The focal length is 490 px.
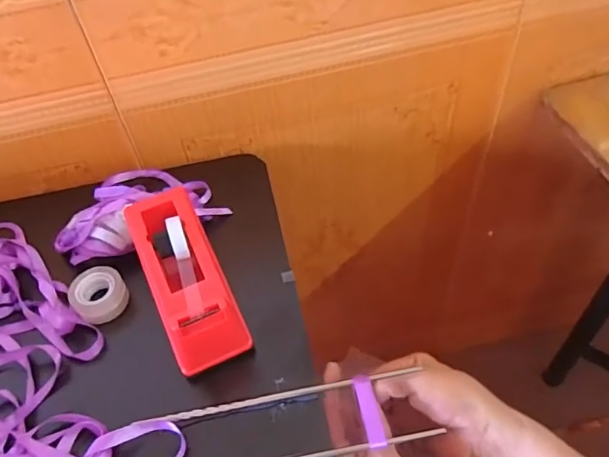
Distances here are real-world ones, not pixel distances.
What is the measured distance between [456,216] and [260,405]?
538mm

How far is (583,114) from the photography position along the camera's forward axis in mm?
602

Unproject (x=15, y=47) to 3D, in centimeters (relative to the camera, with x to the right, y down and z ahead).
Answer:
(-27.0, -16.9, 44.9)

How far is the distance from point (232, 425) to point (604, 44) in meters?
0.607

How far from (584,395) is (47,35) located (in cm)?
128.4

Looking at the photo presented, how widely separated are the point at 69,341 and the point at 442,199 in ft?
1.835

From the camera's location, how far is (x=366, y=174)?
693 millimetres

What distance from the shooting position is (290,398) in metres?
0.378

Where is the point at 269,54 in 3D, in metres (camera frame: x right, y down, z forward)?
(-0.038, -0.184, 0.525)

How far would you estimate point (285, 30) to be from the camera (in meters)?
0.508

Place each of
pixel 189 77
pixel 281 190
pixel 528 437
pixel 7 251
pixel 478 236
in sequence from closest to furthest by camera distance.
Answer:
pixel 528 437
pixel 7 251
pixel 189 77
pixel 281 190
pixel 478 236

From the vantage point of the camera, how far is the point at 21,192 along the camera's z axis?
569mm

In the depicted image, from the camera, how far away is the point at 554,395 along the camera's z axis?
1202mm

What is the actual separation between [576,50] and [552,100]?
0.220ft

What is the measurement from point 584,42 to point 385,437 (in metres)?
0.533

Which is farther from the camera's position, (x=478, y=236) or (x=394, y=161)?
(x=478, y=236)

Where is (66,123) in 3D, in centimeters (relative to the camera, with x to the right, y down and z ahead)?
(-26.3, -11.6, 53.1)

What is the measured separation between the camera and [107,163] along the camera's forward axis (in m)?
0.573

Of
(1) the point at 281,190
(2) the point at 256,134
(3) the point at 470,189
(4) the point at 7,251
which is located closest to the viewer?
(4) the point at 7,251

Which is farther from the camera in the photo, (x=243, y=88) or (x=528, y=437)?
(x=243, y=88)

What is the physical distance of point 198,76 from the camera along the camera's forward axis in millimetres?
524

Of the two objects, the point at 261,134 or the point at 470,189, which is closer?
the point at 261,134

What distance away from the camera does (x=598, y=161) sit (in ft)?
1.842
